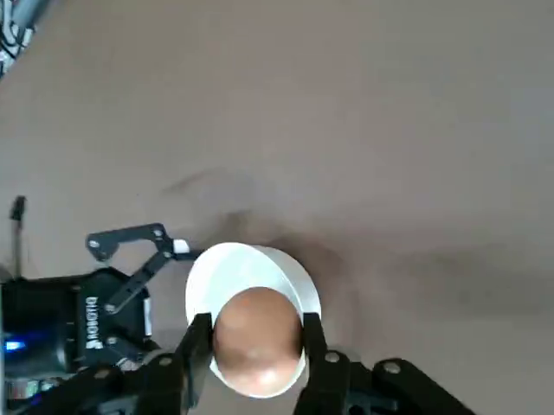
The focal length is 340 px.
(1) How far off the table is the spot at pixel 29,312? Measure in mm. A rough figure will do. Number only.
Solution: 154
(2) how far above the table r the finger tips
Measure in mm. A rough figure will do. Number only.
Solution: 115
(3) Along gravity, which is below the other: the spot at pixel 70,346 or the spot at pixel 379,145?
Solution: spot at pixel 379,145
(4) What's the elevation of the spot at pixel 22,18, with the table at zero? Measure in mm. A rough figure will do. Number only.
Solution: 21
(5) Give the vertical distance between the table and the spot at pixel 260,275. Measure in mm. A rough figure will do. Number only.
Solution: 34
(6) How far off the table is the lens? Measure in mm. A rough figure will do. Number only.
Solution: 235
